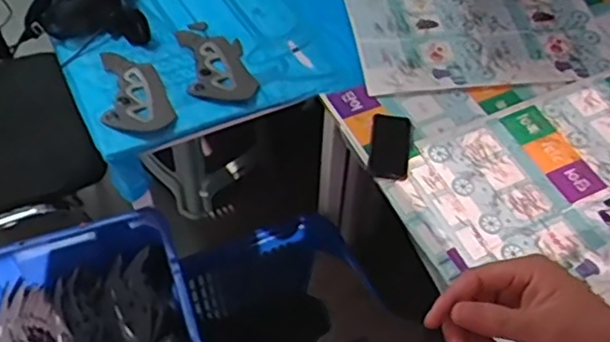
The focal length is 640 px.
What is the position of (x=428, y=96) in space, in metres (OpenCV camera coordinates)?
(0.256, -0.155, 1.332)

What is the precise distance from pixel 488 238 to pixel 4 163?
130.0 centimetres

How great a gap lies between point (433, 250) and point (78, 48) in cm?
82.0

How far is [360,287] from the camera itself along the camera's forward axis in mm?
451

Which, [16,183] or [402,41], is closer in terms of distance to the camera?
[402,41]

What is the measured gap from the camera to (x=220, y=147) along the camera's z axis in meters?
2.133

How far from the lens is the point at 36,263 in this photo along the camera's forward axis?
131.3 cm

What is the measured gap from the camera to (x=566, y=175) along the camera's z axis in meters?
1.230

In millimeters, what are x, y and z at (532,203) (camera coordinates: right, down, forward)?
(418, 61, 1175)

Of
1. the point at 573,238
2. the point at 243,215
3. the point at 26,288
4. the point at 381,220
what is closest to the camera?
the point at 573,238

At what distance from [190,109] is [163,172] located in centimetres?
76.2

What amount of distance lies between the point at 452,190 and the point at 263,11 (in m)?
0.601

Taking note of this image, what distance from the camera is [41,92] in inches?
70.40

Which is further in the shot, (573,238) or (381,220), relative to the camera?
(381,220)

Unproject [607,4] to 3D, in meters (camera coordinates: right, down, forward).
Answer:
(0.815, -0.448, 1.723)

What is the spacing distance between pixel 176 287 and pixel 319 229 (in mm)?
463

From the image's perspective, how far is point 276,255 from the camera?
1605mm

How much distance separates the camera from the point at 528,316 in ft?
1.429

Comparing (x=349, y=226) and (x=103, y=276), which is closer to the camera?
(x=103, y=276)

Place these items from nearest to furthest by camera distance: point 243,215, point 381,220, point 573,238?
1. point 573,238
2. point 381,220
3. point 243,215

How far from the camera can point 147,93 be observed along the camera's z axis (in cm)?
126.7

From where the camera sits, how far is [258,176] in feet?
6.504

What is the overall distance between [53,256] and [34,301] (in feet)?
0.342
